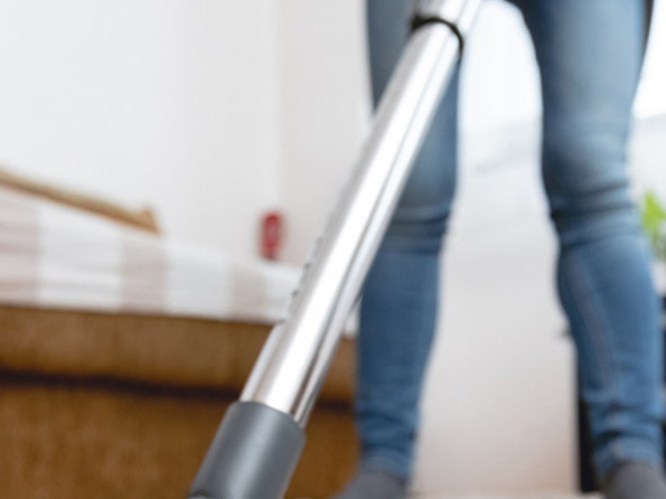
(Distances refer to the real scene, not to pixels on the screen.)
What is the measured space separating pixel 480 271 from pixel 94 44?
1.19 m

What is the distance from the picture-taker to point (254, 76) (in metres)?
2.97

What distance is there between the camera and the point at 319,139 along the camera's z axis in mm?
2858

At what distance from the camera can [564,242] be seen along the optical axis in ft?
3.12

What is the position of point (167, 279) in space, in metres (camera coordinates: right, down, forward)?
(-0.24, 0.05, 1.35)

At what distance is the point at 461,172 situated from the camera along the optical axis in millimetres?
2252

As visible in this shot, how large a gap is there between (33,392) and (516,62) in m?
1.40

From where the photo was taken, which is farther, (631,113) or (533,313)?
(533,313)

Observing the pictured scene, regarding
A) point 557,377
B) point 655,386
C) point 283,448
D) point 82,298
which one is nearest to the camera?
point 283,448

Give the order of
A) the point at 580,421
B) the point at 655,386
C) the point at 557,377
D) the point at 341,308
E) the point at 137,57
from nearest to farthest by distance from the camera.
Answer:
the point at 341,308 → the point at 655,386 → the point at 580,421 → the point at 557,377 → the point at 137,57

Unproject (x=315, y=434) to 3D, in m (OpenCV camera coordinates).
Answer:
(-0.03, 0.33, 1.57)

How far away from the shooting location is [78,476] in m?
1.24

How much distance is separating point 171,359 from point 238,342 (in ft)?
0.42

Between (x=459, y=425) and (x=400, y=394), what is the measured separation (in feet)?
4.28

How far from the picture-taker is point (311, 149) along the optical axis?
2866 mm

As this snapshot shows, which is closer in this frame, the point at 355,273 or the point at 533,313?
the point at 355,273

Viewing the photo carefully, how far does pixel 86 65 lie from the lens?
8.22ft

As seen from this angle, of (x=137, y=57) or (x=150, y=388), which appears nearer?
(x=150, y=388)

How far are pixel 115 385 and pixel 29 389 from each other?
0.44 feet

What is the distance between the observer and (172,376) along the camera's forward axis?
1336 millimetres

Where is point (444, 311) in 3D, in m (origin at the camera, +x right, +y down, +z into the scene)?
(0.29, 0.16, 2.31)

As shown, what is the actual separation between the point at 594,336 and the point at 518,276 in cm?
132

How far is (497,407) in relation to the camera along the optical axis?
2.17 m
